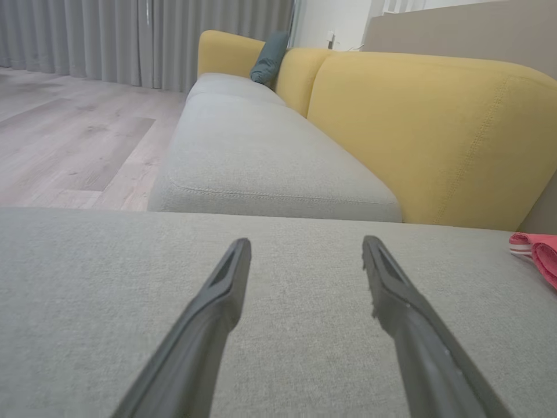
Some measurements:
What is the direct line distance between pixel [170, 374] and pixel [416, 133] in mm? Digits only.
783
Is pixel [251, 403] or is pixel [170, 374] the farther one from the camera?
pixel [251, 403]
Distance of pixel [338, 84] from the lens in mm? Digits only.
1212
